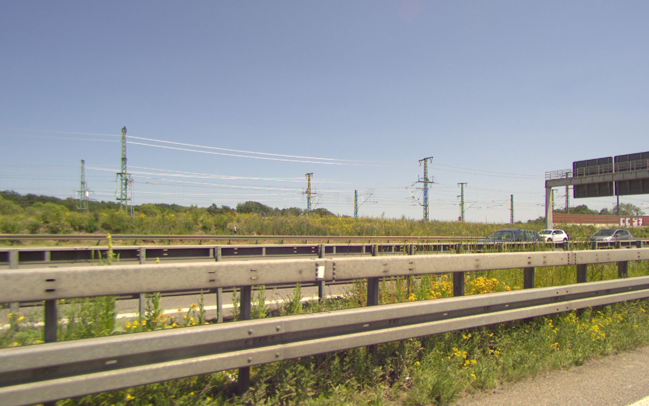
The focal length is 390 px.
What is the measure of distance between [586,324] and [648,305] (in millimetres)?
1997

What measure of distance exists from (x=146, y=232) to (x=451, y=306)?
23963 mm

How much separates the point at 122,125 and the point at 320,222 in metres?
24.1

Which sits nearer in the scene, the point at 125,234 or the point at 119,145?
the point at 125,234

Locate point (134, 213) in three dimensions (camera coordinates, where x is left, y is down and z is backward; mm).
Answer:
(14263, 756, -29467)

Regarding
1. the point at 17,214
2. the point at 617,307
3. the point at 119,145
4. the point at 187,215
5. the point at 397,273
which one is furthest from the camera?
the point at 119,145

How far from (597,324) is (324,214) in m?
33.1

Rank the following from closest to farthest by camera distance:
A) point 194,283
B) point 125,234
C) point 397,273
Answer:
point 194,283 → point 397,273 → point 125,234

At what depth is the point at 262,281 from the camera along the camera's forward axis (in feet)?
10.2

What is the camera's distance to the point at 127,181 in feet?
142

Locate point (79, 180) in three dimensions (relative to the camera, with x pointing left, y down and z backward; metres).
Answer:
(38.55, -3.34, -61.90)

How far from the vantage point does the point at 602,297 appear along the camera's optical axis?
5.55 meters

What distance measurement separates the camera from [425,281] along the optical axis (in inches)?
234

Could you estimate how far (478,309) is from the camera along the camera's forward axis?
4203 mm

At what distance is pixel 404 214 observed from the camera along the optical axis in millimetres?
45471

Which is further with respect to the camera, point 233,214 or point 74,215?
point 233,214

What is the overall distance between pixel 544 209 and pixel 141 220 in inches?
1812

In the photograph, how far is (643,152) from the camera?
139ft

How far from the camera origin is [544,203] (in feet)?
163

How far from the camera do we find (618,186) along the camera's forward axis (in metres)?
44.1

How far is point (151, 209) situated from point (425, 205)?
45.5m

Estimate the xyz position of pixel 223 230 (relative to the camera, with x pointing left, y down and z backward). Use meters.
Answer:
(7.80, 2.08, -30.23)

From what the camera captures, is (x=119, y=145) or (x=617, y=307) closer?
(x=617, y=307)
